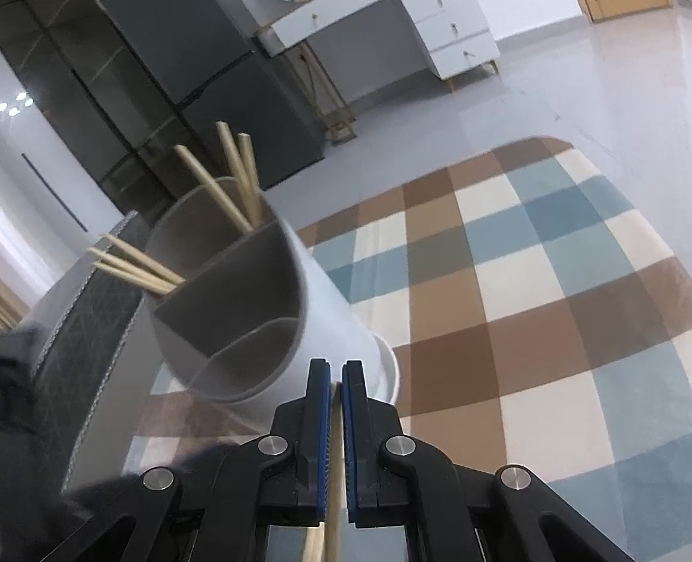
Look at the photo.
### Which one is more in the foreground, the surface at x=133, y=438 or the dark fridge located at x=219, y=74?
The surface at x=133, y=438.

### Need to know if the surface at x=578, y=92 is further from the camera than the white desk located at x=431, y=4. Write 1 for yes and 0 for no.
0

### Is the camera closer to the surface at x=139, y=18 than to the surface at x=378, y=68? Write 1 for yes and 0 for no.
1

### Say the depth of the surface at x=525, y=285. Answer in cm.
About 26.5 centimetres.

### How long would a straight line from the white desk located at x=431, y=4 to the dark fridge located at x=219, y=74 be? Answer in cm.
About 102.5 centimetres.

